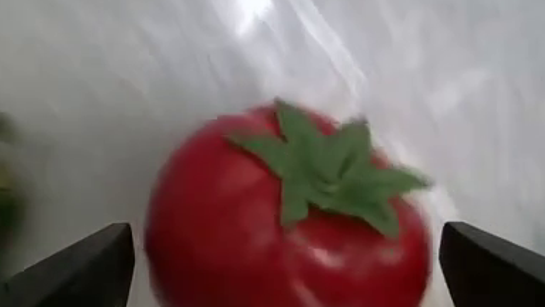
What's the distance to the spot at pixel x=173, y=36 from the camera position?
A: 95 mm
B: 364 mm
C: 232 mm
D: 148 mm

D: 148 mm

Tell which is farther away: the spot at pixel x=371, y=174 or the spot at pixel x=135, y=17.
A: the spot at pixel x=135, y=17
B: the spot at pixel x=371, y=174

A: the spot at pixel x=135, y=17

What depth would a depth sensor at the camera report for the spot at pixel x=435, y=179?
A: 165 mm
B: 245 mm

A: 165 mm

Would you say the spot at pixel x=12, y=107 lies more than 90 mm from where the camera is?
A: Yes
B: No

A: Yes

What depth would a depth sensor at the camera report for the spot at pixel x=173, y=0?
A: 77 mm
B: 146 mm

B: 146 mm

How far away from the viewer does the spot at pixel x=329, y=100 sit?
A: 591 mm
B: 156 mm
C: 243 mm
D: 379 mm

B: 156 mm

